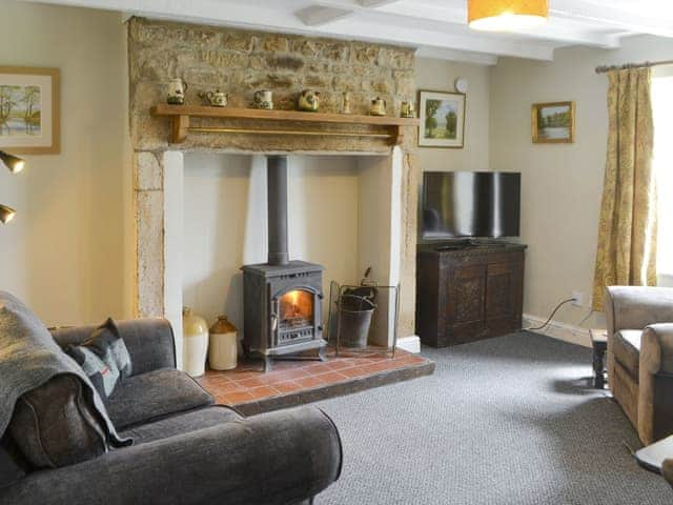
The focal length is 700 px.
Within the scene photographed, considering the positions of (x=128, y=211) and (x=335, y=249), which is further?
(x=335, y=249)

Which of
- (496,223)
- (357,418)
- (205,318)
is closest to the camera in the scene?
(357,418)

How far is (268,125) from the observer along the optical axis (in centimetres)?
435

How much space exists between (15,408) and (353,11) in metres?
2.75

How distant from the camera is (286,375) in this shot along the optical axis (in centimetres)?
439

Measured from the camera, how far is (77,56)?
4.08 m

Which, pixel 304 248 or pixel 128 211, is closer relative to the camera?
pixel 128 211

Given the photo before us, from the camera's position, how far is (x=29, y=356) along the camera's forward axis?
6.71 feet

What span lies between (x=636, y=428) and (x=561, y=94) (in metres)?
2.81

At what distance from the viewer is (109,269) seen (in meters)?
4.29

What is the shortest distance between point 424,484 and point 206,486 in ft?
4.67

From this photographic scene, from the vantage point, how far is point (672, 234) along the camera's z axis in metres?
5.10

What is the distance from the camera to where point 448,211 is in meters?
5.55

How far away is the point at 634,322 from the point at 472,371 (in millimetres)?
1154

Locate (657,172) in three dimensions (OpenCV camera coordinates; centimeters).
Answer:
(224, -56, 491)

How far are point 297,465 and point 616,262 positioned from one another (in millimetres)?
3672

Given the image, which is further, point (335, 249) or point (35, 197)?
point (335, 249)

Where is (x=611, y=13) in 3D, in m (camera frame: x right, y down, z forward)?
(1.57, -1.37, 4.02)

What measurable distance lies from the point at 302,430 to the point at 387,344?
292 cm

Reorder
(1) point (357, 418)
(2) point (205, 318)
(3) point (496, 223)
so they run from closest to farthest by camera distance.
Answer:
1. (1) point (357, 418)
2. (2) point (205, 318)
3. (3) point (496, 223)

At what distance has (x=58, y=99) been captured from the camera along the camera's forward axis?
4.04m

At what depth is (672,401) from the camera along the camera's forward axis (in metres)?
3.45

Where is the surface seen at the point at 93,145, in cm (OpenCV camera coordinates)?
(-144, -63, 417)
